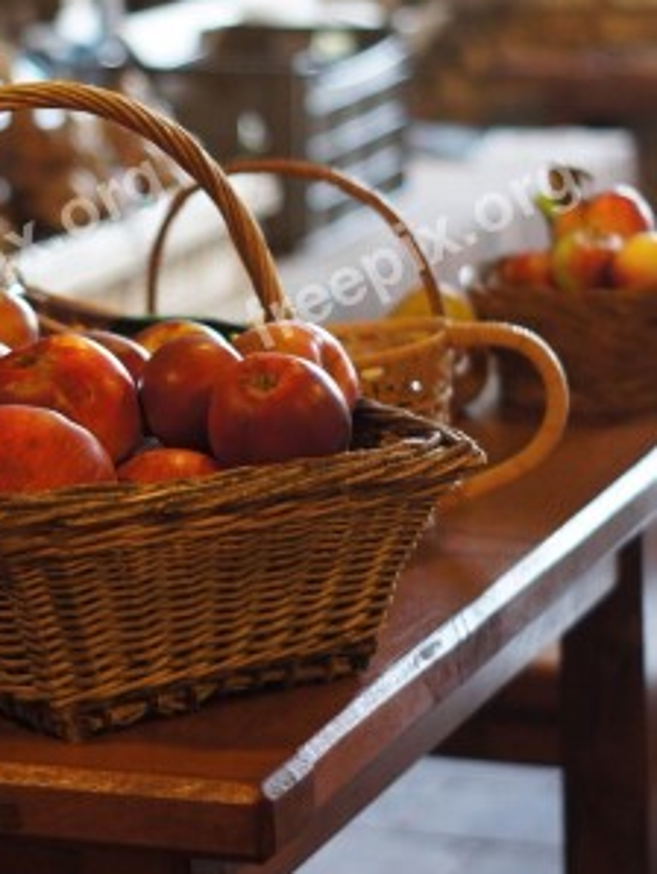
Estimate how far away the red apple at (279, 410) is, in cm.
192.9
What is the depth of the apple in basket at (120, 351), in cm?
213.9
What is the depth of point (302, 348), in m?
2.086
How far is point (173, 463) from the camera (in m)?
1.960
